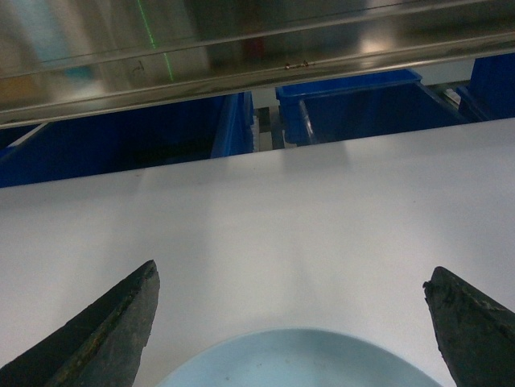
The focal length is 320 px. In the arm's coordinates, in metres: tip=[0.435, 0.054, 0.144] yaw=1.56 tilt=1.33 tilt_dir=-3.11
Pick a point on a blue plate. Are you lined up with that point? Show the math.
Blue plate: at (298, 358)
Spot straight below the gripper: (305, 370)
Gap right in the picture ≈ -0.004 m
Gap up in the picture ≈ 0.006 m
Picture right, in the arm's axes = (cos(yaw), sin(yaw)) = (cos(1.56), sin(1.56)) = (0.011, 1.000)
Picture up, in the arm's axes = (-sin(yaw), cos(yaw)) = (-1.000, 0.011)
Move = gap right × picture right + gap up × picture up = -0.004 × (0.011, 1.000) + 0.006 × (-1.000, 0.011) = (-0.006, -0.004) m
New position = tip + move = (0.435, 0.054) + (-0.006, -0.004) = (0.429, 0.050) m
Distance to move = √((-0.006)² + (-0.004)²) = 0.007 m
Lined up (within 0.02 m)? 0.007 < 0.02, so yes
